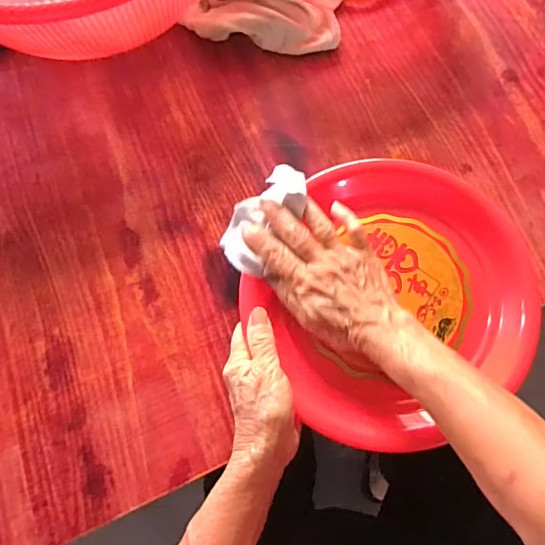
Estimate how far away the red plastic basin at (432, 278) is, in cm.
44.9
